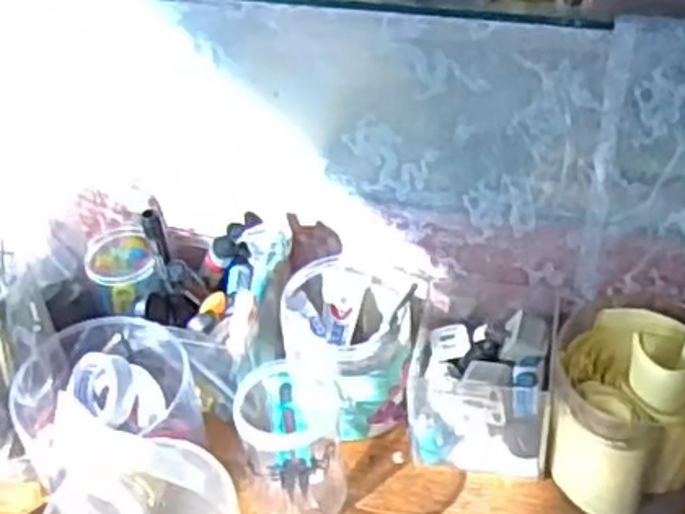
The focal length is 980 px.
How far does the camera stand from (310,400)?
758 mm

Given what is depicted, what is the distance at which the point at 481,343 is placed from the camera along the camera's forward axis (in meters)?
0.76

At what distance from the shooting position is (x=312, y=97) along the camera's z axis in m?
0.72

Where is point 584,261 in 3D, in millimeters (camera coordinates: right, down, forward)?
(185, 4, 738)

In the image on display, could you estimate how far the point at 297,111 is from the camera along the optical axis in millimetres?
732

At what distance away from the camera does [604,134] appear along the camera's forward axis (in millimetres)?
670

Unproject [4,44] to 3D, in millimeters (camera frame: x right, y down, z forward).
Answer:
(-264, -166, 773)

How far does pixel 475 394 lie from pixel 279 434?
145mm

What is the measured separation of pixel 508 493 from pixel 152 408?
279 millimetres

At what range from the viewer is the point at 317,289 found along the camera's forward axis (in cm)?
77.9

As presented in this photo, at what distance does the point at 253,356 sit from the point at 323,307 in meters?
0.07

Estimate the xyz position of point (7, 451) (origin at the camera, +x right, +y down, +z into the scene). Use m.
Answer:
(-0.259, 0.150, 0.774)

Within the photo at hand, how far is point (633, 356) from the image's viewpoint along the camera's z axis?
68.5cm

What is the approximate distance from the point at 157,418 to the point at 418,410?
0.654ft

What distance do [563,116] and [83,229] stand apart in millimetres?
418

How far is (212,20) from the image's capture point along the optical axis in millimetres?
701

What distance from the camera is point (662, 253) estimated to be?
716 mm

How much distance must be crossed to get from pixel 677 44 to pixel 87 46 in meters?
0.44
